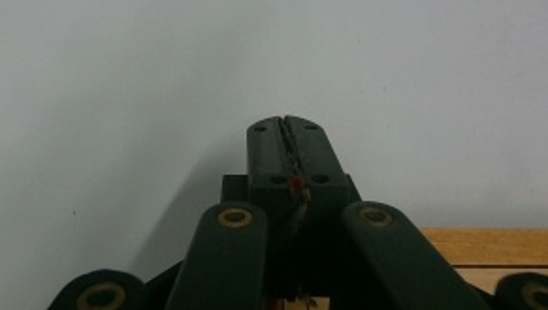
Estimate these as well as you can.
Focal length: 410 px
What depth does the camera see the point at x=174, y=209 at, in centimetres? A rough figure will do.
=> Maybe 12 centimetres.
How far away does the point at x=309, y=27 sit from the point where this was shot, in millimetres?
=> The depth is 145 millimetres.
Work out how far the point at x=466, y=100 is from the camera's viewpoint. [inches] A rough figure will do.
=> Somewhere near 6 inches.
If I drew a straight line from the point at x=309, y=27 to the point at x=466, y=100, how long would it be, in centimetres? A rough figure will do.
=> They're about 6 centimetres apart.
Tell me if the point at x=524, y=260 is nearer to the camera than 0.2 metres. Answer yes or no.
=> yes
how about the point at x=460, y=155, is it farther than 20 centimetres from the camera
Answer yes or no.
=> no
